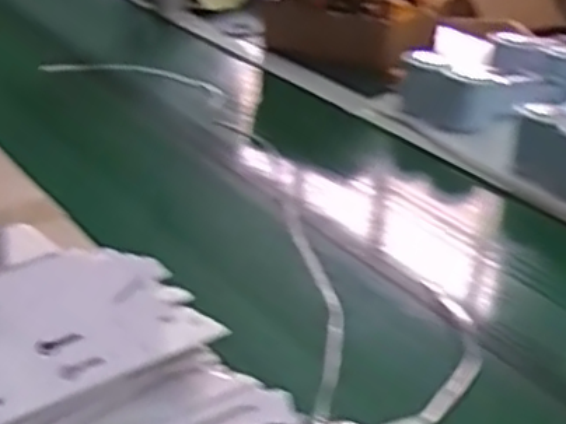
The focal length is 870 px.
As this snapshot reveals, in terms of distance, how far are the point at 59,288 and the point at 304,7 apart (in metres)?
0.681

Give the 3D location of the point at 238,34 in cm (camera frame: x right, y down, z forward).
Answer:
(-6.6, -26.3, 129.1)

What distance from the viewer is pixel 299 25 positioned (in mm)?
1185

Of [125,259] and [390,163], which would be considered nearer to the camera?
[125,259]

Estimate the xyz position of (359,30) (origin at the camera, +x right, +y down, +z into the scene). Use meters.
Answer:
(0.096, -0.233, 1.134)

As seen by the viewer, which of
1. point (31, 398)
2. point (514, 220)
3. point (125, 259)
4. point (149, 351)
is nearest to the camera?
point (31, 398)

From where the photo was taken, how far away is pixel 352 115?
1.055m

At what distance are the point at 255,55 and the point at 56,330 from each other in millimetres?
731

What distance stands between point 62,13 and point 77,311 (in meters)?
0.888

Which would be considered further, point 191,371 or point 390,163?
point 390,163

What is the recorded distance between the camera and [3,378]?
53.0 centimetres

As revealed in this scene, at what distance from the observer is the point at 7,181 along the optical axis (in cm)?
87.0

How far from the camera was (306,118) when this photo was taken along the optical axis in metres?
1.075

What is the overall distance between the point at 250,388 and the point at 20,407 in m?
0.160

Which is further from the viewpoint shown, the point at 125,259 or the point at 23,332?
the point at 125,259

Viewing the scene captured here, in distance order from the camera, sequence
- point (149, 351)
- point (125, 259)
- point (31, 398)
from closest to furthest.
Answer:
point (31, 398) < point (149, 351) < point (125, 259)

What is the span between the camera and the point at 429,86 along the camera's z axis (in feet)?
3.276

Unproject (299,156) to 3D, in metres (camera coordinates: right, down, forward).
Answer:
(0.019, -0.068, 1.074)

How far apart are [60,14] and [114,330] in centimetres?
89.9

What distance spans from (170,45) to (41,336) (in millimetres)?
773

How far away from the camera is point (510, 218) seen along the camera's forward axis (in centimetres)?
91.9

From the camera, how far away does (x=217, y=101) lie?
104.8cm

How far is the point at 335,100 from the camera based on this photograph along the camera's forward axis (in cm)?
107.1
